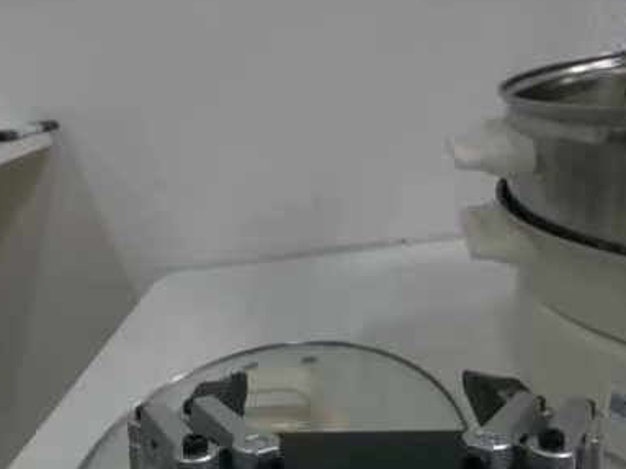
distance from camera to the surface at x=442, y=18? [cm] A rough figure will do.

~61 cm

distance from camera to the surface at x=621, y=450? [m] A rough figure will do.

~0.31 m

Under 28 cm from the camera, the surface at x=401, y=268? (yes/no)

No

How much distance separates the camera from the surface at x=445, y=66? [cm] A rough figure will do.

~62 cm

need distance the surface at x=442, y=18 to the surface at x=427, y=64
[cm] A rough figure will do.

~5 cm

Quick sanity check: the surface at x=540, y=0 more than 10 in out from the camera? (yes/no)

Yes

